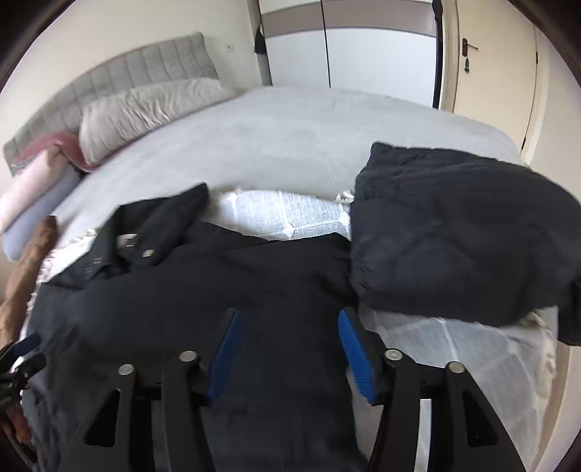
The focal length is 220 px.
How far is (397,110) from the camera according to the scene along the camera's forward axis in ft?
1.96

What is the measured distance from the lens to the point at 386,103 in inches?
25.81

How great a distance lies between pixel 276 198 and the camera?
0.925 feet

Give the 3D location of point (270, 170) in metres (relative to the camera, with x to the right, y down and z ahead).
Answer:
(-0.038, -0.154, 0.386)

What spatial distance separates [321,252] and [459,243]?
113 mm

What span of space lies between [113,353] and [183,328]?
0.273 ft

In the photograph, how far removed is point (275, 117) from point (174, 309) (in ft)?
2.15

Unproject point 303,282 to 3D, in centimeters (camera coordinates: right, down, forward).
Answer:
(0.9, 2.1, 17.4)

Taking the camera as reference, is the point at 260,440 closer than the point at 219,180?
Yes

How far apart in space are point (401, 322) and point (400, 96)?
1707mm

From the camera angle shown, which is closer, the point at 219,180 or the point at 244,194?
the point at 244,194

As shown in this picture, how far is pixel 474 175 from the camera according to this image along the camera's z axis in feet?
0.44

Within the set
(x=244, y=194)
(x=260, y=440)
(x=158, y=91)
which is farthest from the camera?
(x=158, y=91)

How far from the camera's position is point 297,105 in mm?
689

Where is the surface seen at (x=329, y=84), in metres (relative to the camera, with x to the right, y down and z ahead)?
(0.313, -1.418, 1.449)

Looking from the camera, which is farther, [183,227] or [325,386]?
[183,227]

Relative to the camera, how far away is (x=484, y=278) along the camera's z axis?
0.12 meters

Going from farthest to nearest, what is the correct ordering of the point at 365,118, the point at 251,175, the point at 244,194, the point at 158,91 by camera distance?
the point at 158,91, the point at 365,118, the point at 251,175, the point at 244,194

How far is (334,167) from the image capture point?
0.37 metres

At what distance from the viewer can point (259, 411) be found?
122 millimetres

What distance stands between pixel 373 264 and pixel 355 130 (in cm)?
45.8

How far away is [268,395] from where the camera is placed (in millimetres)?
127

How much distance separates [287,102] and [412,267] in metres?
0.85
